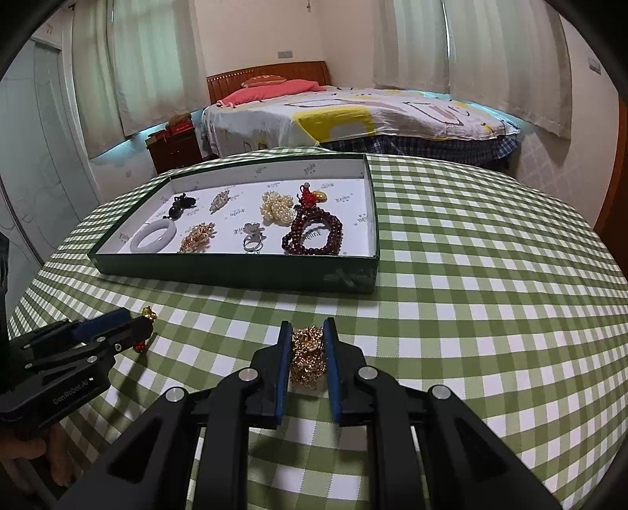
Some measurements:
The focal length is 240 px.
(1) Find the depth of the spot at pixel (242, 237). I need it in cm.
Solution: 23.8 centimeters
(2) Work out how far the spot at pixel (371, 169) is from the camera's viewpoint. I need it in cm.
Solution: 33.2 centimeters
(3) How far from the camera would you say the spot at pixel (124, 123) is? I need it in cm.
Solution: 142.9 centimeters
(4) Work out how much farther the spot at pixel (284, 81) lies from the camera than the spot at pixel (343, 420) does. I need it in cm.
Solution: 165.3 centimeters
